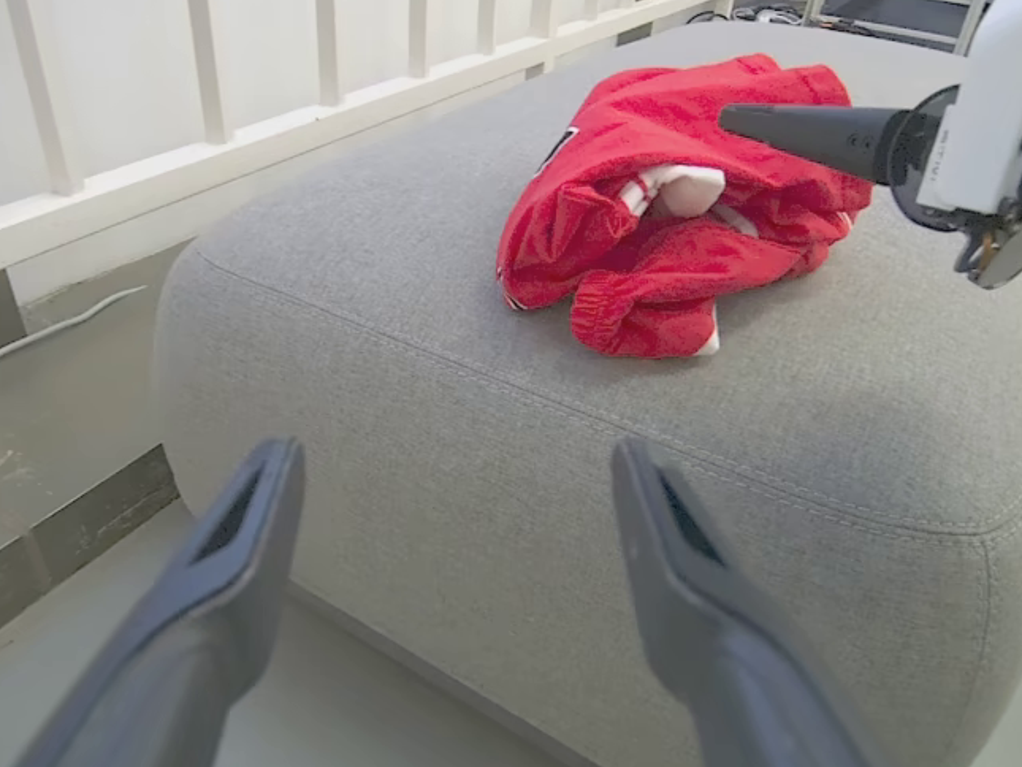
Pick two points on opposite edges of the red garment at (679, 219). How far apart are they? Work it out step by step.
True size ≈ 17.3 cm
Opposite edges: (593, 347), (783, 68)
Size in pixels = √((783 − 593)² + (347 − 68)²) = 338 px
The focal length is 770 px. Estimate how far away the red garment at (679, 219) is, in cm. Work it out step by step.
Distance from the camera = focal length × true size ÷ size in pixels = 770 × 17.3 ÷ 338 = 39.4 cm
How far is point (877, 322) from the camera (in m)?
0.402
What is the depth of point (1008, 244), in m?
0.239
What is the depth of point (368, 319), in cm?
43.5
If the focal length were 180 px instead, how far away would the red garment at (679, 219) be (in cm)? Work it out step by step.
Distance from the camera = focal length × true size ÷ size in pixels = 180 × 17.3 ÷ 338 = 9.2 cm
